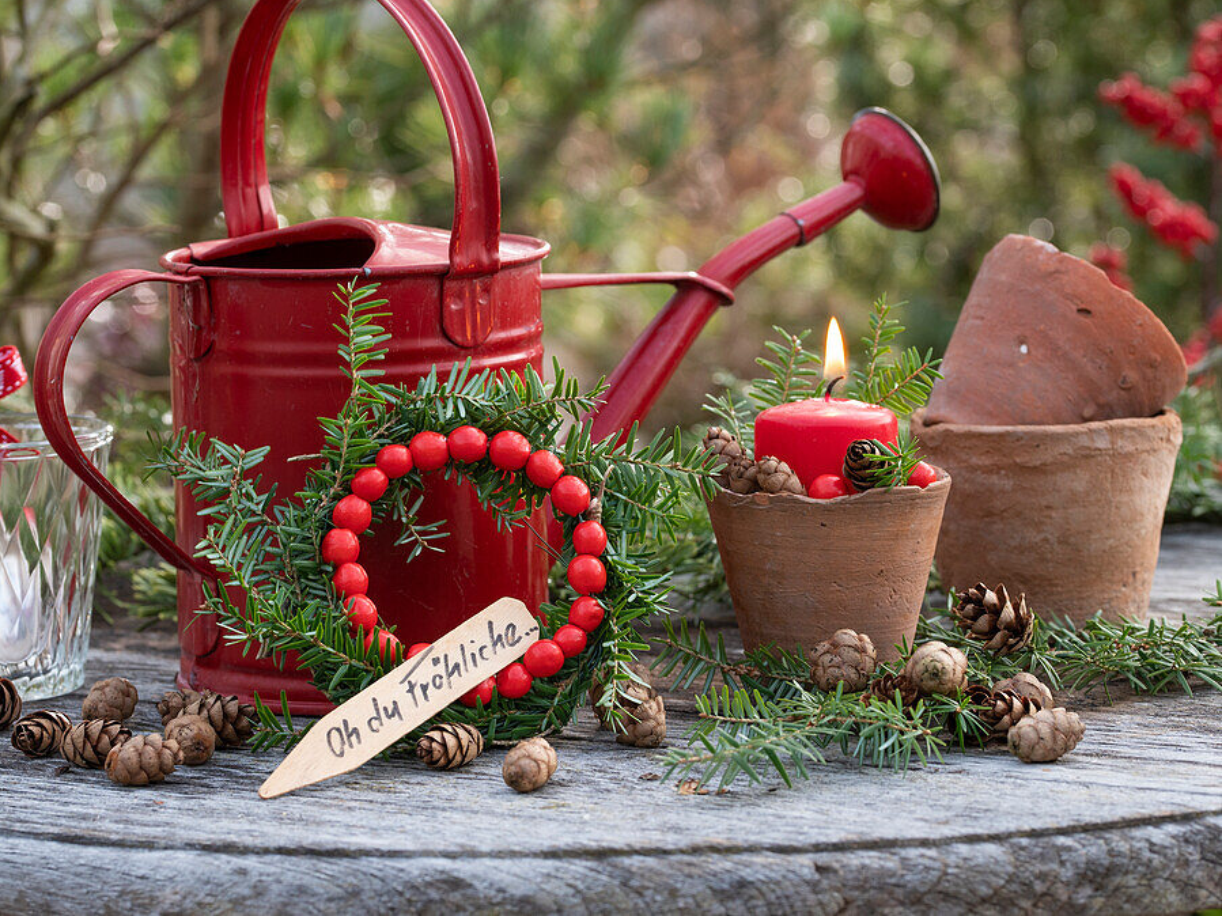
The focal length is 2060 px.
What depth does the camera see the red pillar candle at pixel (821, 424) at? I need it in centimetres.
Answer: 73
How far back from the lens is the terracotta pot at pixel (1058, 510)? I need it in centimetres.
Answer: 77
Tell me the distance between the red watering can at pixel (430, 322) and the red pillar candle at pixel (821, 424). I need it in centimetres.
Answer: 14
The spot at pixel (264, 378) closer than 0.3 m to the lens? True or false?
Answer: false
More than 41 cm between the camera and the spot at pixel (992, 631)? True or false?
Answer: true
